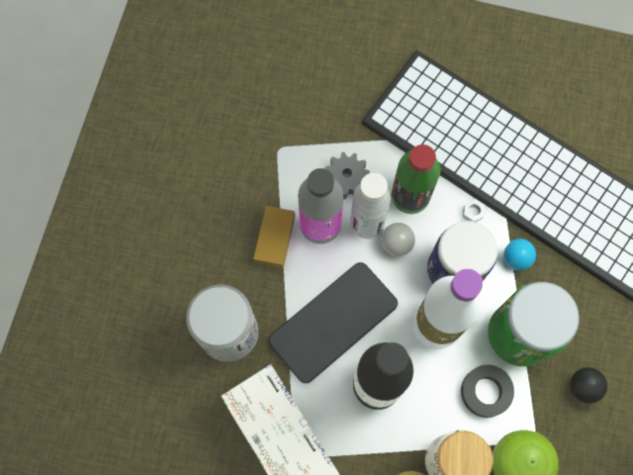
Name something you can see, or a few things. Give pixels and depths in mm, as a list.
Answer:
- bottle (415, 179): 993 mm

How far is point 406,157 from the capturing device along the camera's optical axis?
100.0cm

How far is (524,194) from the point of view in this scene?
1087 mm

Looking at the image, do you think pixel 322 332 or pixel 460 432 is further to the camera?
pixel 322 332

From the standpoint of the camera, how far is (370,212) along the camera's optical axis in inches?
38.85

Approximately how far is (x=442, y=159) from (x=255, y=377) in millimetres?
374

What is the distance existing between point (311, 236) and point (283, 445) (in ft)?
0.858

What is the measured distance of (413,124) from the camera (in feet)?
3.657

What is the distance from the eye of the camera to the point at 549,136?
1.112 meters

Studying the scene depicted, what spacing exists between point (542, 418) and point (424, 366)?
15.4 cm

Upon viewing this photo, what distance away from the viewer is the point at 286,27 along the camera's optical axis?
1.175 m

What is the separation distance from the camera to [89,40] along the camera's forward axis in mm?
2150

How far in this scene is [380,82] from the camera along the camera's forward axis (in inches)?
45.29

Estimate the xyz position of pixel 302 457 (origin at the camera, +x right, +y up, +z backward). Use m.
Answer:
(-0.016, -0.247, -0.949)

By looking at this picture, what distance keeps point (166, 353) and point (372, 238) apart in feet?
0.974

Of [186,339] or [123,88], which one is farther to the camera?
[123,88]

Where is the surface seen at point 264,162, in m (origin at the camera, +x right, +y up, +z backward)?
(-0.069, 0.099, -1.119)

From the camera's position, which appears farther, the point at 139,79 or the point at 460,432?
the point at 139,79
